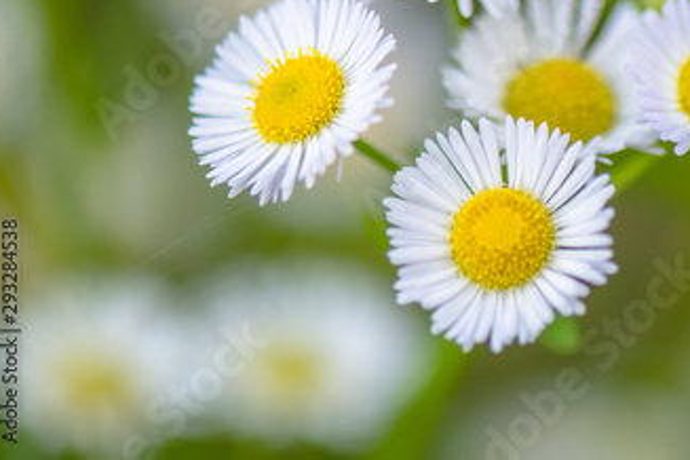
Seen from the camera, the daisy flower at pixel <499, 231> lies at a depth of 4.2 inches.
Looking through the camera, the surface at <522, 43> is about 4.7 inches away.
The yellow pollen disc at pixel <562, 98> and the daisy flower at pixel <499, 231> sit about 0.5 inches from each other.
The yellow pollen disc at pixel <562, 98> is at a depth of 4.6 inches.
